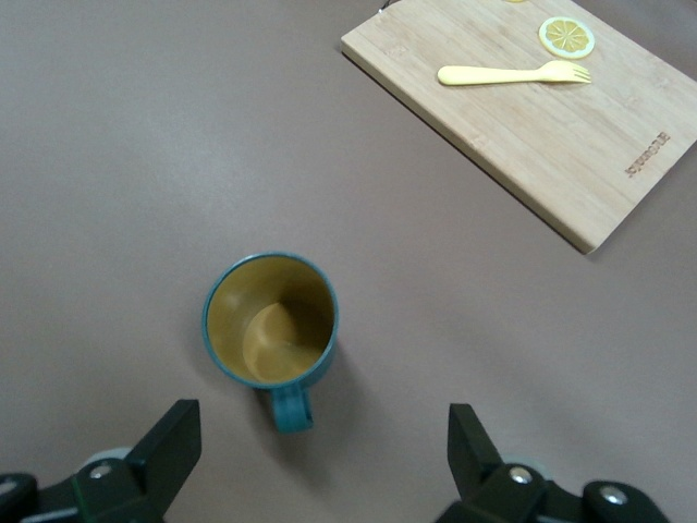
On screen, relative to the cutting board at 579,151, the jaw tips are lower.
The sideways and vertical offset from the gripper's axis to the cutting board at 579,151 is 227mm to the right and 150mm up.
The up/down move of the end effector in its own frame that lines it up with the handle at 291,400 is 23mm down.
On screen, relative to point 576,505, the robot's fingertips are higher.
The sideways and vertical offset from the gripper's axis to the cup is 55mm to the left and 12mm up.
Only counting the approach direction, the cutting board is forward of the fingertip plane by 250mm.
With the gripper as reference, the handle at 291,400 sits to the left.
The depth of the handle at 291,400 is 245mm.
